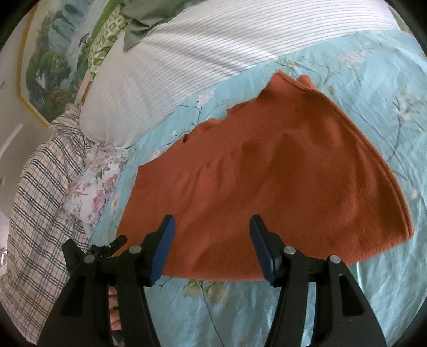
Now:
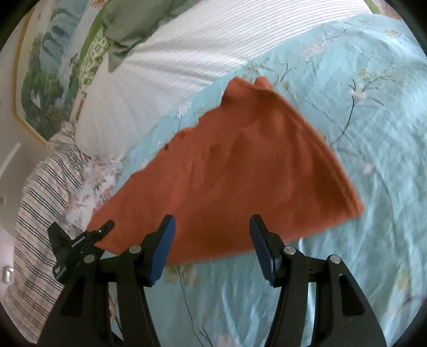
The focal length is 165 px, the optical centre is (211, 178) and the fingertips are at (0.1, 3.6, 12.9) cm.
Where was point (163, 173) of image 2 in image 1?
[181, 168]
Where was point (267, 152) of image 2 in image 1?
[319, 161]
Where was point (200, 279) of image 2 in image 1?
[234, 300]
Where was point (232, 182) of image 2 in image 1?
[274, 189]
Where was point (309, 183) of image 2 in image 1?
[372, 203]
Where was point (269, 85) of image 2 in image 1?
[313, 85]
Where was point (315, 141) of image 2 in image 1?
[376, 158]
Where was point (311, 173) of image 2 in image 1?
[374, 193]
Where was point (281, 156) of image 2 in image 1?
[336, 168]
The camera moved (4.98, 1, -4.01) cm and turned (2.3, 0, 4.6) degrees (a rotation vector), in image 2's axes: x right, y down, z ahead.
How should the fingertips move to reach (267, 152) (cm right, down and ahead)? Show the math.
Same point in image 1: (319, 161)
Lens distortion: too large to triangulate
Depth ≈ 17.7 cm
Right of the camera ≈ 6.4 cm
Down from the camera ≈ -2.9 cm
From the fingertips = (right, down, depth) − fingertips = (6.4, -2.9, 17.7) − (0.1, 3.6, 12.9) = (6.3, -6.5, 4.8) cm
Would closing now pinch that exact spot? no
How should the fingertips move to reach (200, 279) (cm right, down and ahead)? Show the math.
Same point in image 1: (234, 300)
Lens distortion: too large to triangulate
Depth ≈ 17.4 cm
Right of the camera ≈ -1.4 cm
Down from the camera ≈ 12.5 cm
From the fingertips = (right, down, depth) − fingertips = (-1.4, 12.5, 17.4) − (0.1, 3.6, 12.9) = (-1.5, 8.9, 4.5) cm
Would closing now pinch that exact spot? no
